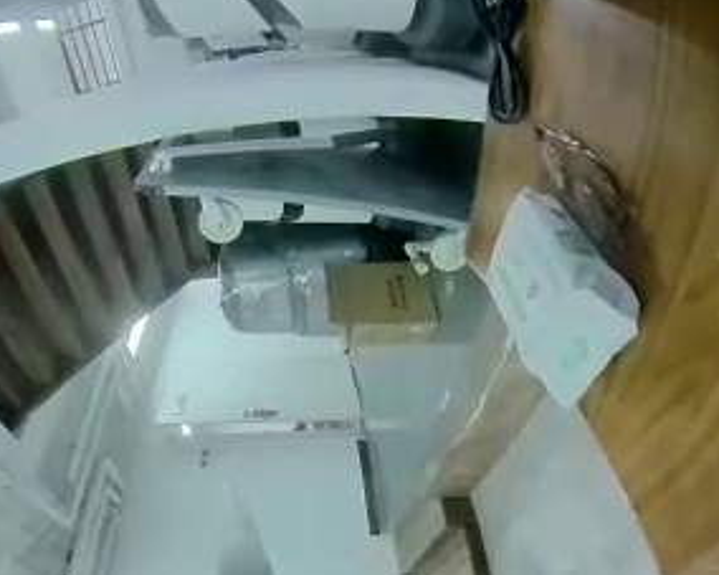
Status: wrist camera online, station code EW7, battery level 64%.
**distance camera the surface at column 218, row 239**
3.7 ft.

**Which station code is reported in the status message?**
Station code EW7

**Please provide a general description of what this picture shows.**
The picture shows a tilted view of an indoor room, with a soft package and a cable on a wooden surface at the right, and a cardboard box, a plastic-wrapped item and pale furnishings beyond it.

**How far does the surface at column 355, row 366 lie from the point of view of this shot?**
12.9 ft.

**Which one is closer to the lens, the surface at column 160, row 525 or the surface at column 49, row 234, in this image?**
The surface at column 49, row 234.

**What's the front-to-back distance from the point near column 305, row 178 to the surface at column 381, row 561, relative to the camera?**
4.4 ft.

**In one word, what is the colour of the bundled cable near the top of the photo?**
Black

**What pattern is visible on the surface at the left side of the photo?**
It has alternating light and dark stripes.

